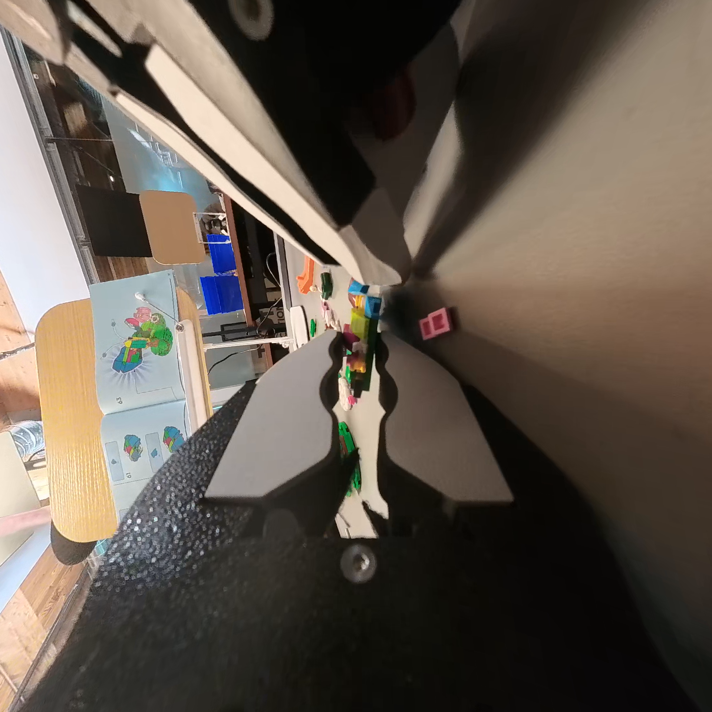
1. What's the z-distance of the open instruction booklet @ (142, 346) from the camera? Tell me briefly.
The distance from the camera to the open instruction booklet @ (142, 346) is 42.9 centimeters.
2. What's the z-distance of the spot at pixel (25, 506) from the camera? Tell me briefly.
The distance from the camera to the spot at pixel (25, 506) is 60.5 centimeters.
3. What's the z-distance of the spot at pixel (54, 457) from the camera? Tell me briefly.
The distance from the camera to the spot at pixel (54, 457) is 42.1 centimeters.
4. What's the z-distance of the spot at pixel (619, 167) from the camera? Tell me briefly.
The distance from the camera to the spot at pixel (619, 167) is 5.1 centimeters.
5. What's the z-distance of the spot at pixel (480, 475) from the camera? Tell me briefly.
The distance from the camera to the spot at pixel (480, 475) is 6.8 centimeters.
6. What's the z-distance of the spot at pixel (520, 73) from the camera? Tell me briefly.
The distance from the camera to the spot at pixel (520, 73) is 6.5 centimeters.
